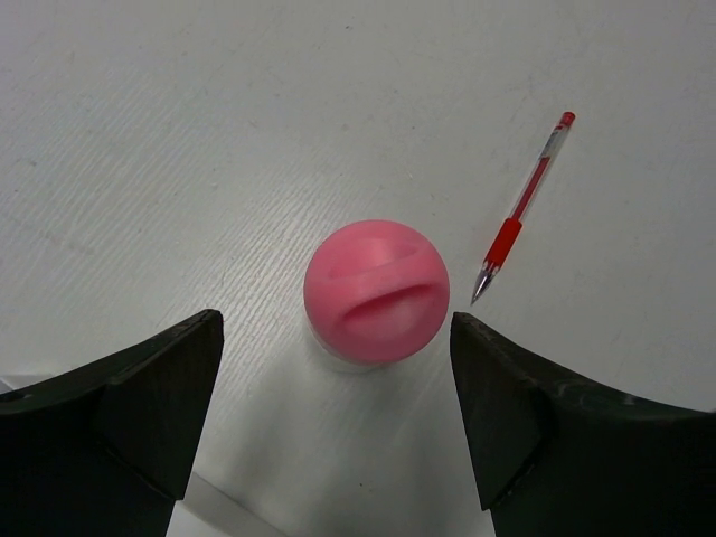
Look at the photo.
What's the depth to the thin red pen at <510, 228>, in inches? 10.1 inches
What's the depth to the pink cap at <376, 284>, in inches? 4.4 inches
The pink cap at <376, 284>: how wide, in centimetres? 4.0 centimetres
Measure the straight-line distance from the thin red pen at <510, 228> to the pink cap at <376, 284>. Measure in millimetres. 171 millimetres
